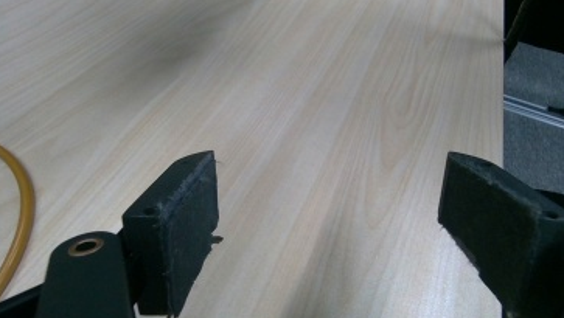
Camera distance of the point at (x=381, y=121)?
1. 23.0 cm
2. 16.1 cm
1. 23.0 cm
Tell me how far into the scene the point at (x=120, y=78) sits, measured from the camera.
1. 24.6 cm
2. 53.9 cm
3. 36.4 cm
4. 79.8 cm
1. 24.6 cm
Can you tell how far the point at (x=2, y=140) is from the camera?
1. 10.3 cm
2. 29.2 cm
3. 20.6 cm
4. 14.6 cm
3. 20.6 cm
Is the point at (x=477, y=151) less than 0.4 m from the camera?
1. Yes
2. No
1. Yes
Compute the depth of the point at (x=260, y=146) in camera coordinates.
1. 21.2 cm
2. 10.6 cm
1. 21.2 cm
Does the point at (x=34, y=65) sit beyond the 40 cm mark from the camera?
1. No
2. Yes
1. No
